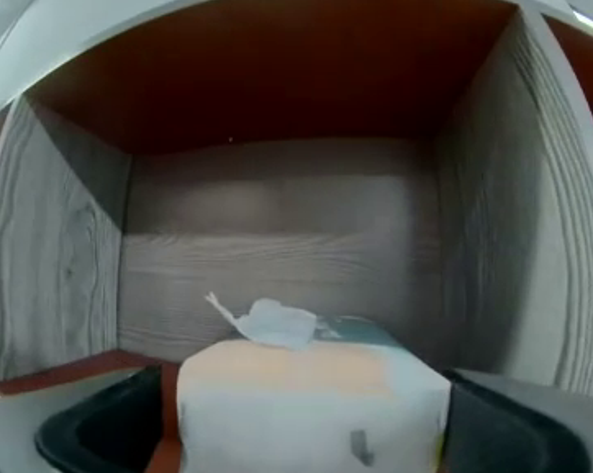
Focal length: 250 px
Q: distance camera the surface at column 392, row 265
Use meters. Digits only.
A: 0.189
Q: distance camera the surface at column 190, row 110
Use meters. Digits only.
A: 0.171
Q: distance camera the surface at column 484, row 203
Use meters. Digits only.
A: 0.121
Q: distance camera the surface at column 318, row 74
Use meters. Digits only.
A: 0.141
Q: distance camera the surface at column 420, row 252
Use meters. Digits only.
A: 0.188
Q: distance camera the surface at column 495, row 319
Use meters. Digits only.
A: 0.105
